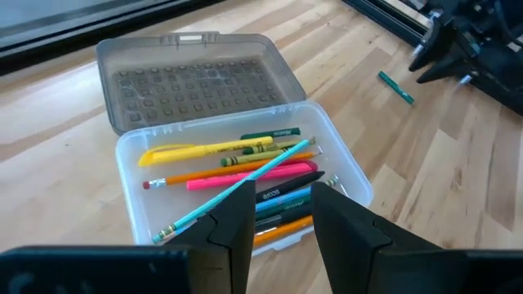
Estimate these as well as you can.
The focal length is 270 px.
1. If this photo were rotated 360 degrees, which side would the box at <131, 184> be on, right or left?
A: right B: left
B
2. Measuring x from the photo's centre, increasing to the left, is the box at <131, 184>'s horizontal error positive or negative?
A: negative B: positive
B
